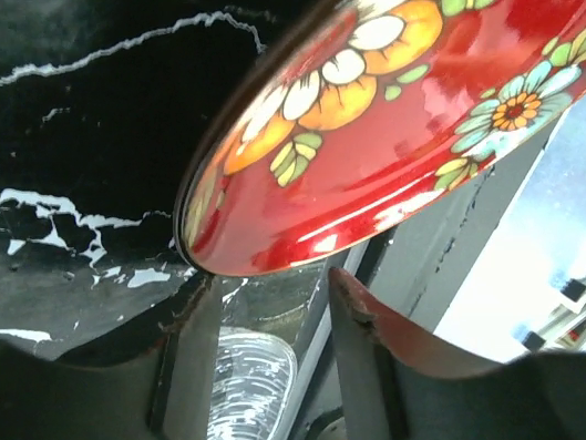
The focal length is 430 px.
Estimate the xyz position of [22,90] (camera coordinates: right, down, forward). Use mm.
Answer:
(-58, -28, 90)

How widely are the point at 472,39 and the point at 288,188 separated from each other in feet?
0.193

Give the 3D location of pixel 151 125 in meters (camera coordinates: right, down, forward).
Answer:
(-0.037, -0.025, 0.113)

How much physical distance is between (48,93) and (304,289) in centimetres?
14.0

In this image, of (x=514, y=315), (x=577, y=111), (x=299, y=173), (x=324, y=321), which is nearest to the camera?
(x=299, y=173)

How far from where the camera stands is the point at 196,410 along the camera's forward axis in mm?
101

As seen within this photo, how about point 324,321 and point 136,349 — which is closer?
point 136,349

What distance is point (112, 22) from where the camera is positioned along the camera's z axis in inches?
3.70

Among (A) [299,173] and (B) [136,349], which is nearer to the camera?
(B) [136,349]

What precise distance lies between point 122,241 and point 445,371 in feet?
0.324

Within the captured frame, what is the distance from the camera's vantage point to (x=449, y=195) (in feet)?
0.765

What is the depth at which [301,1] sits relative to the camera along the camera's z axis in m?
0.120

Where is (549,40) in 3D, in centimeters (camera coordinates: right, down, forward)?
(7.2, -5.1, 12.2)

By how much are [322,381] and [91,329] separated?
0.180 metres

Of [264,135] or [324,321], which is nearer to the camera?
[264,135]

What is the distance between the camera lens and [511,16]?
4.09 inches

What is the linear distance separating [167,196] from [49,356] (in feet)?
0.211

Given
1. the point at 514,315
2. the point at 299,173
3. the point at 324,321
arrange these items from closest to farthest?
the point at 299,173 → the point at 324,321 → the point at 514,315

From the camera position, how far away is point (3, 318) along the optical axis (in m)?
0.117

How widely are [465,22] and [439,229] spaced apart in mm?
169

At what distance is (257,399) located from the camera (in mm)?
239

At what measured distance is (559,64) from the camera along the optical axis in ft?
0.445

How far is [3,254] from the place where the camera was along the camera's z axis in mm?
107
